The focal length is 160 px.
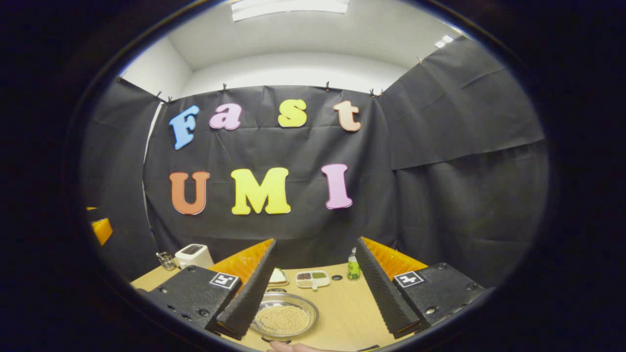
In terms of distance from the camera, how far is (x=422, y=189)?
73.2 cm

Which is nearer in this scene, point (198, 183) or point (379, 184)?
point (198, 183)

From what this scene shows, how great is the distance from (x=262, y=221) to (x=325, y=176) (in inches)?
19.65

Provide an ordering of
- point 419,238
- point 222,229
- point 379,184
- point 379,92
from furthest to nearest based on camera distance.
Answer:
point 379,92, point 379,184, point 222,229, point 419,238

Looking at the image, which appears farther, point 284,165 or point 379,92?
point 379,92

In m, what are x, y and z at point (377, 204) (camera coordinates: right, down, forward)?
(0.424, 0.187, 0.980)

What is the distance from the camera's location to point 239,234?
2.746 feet

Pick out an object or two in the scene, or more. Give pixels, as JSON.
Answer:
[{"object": "small wire rack", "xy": [164, 260]}]

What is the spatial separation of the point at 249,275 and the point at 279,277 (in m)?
0.720

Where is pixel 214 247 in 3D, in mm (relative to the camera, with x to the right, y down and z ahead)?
(-633, 491, 771)

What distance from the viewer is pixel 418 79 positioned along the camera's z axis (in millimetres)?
618

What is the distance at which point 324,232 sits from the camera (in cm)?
93.7

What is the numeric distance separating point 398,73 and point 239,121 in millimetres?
1747

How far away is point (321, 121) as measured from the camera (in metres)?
1.001

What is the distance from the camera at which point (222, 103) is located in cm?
87.5

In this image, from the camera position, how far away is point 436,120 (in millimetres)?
582

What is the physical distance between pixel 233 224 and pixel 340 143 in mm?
899

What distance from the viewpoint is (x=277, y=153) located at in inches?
37.26
